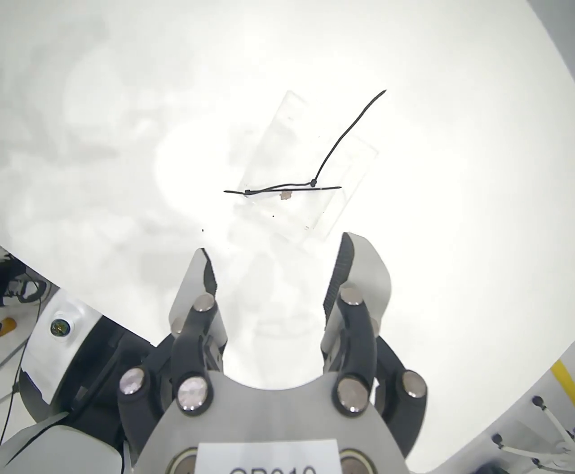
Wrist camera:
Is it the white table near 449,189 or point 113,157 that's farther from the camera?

Probably the white table near 449,189.

